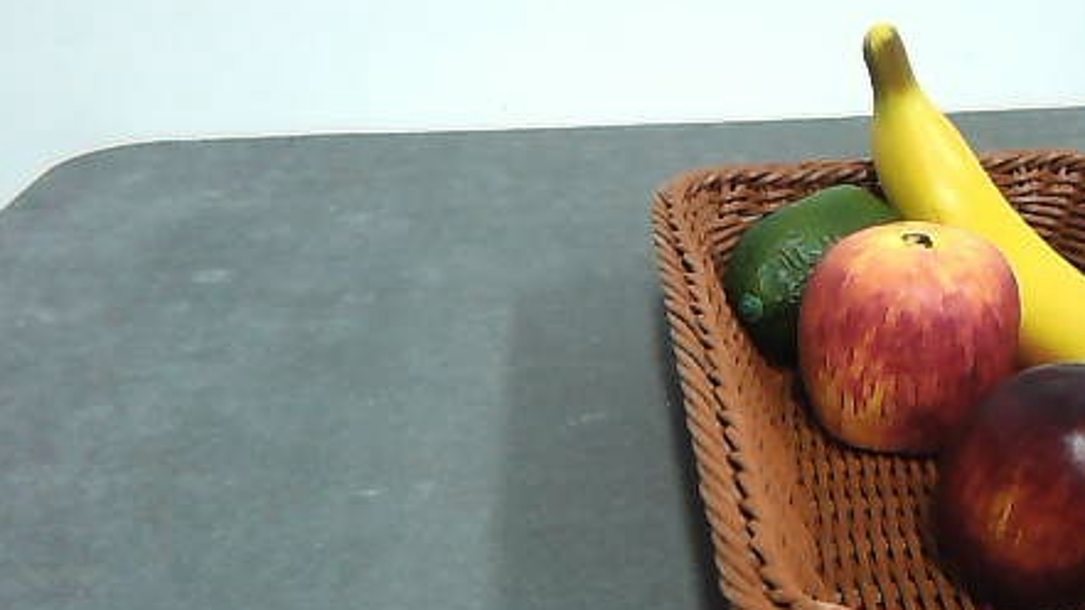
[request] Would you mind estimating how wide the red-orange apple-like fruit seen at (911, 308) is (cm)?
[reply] 6.5 centimeters.
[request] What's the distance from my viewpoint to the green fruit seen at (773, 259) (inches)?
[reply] 15.5 inches.
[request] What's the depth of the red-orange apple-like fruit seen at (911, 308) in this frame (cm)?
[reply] 32.9 centimeters.
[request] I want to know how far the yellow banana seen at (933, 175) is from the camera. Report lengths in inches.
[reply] 16.2 inches.
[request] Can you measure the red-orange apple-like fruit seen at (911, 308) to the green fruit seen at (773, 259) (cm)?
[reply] 7.9 centimeters.
